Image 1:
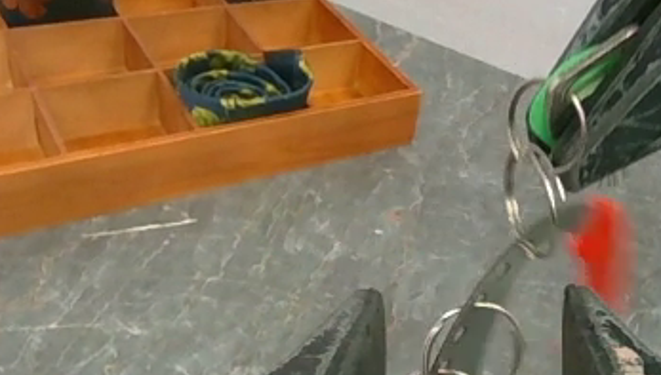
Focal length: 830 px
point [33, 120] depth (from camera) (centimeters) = 61.0
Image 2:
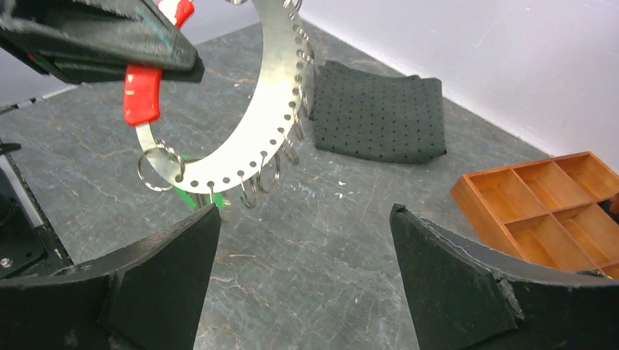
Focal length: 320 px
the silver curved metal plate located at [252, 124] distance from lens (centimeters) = 16.8
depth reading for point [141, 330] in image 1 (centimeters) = 49.5
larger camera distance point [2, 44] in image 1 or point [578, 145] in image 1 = point [2, 44] in image 1
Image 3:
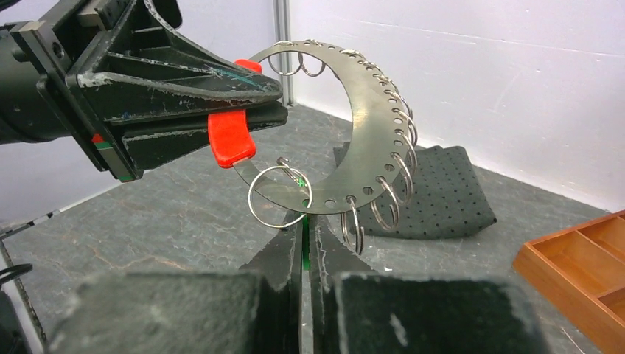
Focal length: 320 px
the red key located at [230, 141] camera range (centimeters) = 13.3
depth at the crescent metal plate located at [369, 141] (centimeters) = 13.7
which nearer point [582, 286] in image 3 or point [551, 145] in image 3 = point [582, 286] in image 3
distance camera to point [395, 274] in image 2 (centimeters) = 41.4
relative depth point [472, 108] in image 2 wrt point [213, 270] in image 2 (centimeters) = 26.5
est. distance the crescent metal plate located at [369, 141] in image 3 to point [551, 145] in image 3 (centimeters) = 61.1
